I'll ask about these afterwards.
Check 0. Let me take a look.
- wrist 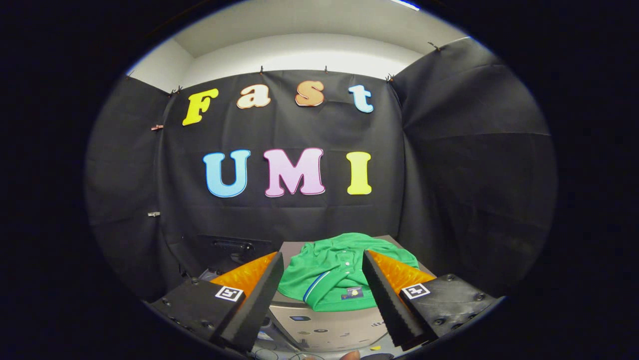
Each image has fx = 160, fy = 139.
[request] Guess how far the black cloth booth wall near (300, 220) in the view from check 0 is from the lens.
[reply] about 98.6 cm
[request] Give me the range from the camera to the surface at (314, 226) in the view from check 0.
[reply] about 99.9 cm
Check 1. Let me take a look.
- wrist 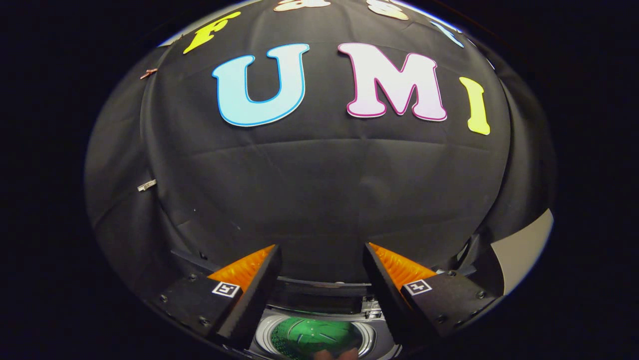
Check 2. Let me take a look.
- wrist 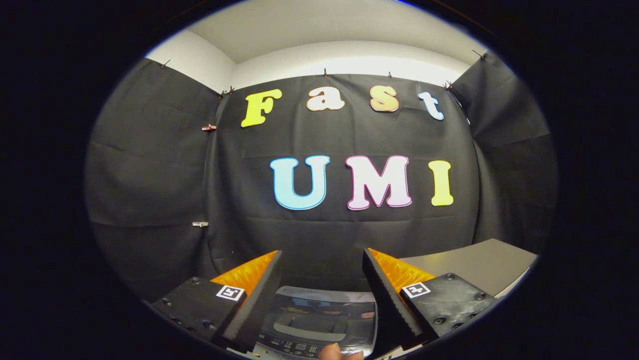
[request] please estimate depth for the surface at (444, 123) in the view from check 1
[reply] about 42.3 cm
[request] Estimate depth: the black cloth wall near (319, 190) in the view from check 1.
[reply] about 53.3 cm
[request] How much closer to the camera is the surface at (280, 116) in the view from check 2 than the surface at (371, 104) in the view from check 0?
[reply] 18.4 cm
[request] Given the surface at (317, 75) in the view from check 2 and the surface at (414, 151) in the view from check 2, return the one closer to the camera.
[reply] the surface at (414, 151) in the view from check 2
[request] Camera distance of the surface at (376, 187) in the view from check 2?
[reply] about 77.1 cm
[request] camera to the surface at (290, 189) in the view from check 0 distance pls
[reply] about 97.9 cm
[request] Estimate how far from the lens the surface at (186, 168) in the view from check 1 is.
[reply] about 52.8 cm
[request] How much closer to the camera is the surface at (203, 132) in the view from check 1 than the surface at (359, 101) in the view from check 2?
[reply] 41.7 cm
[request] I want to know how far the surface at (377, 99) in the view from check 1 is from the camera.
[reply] about 40.5 cm
